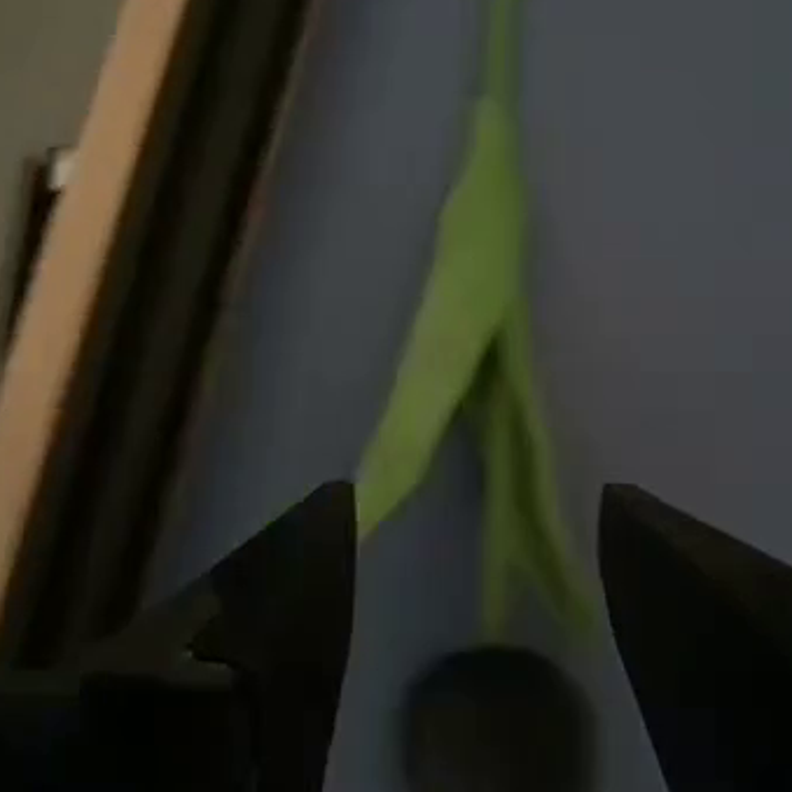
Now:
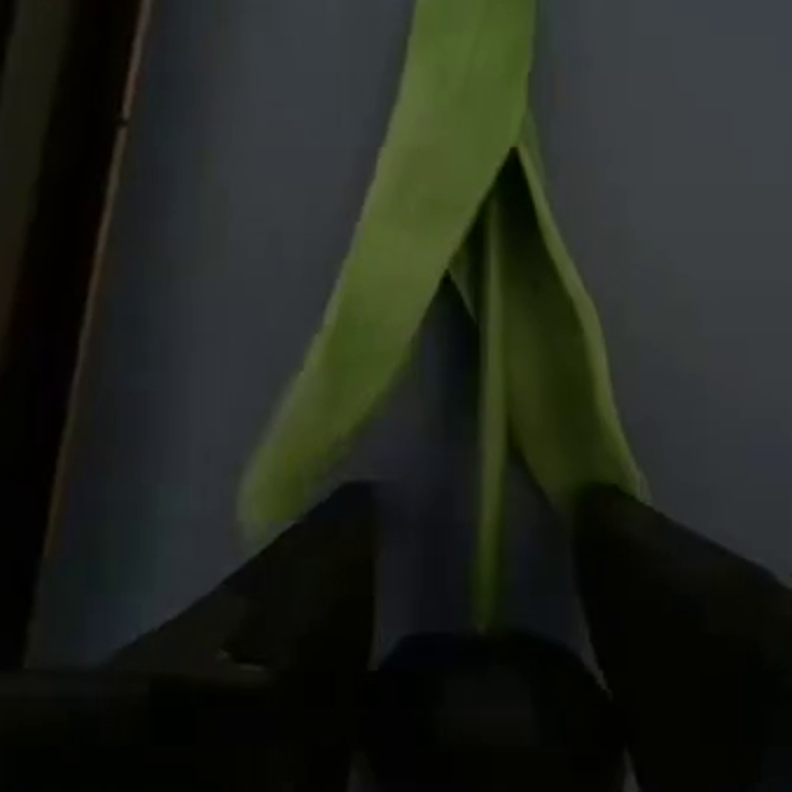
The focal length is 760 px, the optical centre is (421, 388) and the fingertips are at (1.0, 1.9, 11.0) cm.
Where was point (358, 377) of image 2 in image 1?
[396, 473]
